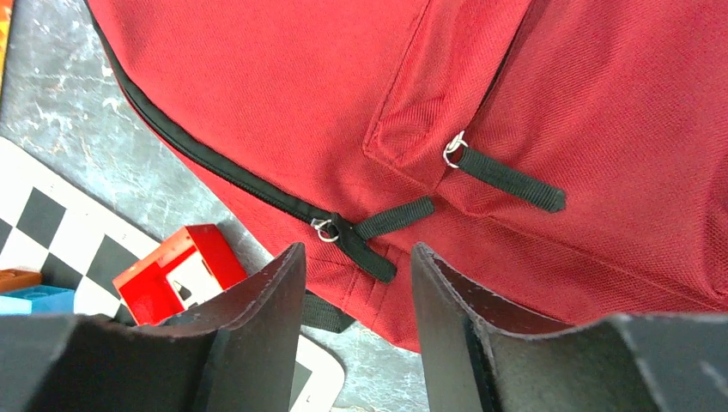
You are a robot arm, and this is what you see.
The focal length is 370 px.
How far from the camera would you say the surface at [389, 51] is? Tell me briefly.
Maybe 190 millimeters.

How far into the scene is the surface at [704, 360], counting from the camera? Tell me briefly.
32 millimeters from the camera.

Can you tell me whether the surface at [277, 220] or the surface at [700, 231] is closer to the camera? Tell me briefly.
Going with the surface at [700, 231].

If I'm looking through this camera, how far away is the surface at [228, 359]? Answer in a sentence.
The depth is 62 millimeters.

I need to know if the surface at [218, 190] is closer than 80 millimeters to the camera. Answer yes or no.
no

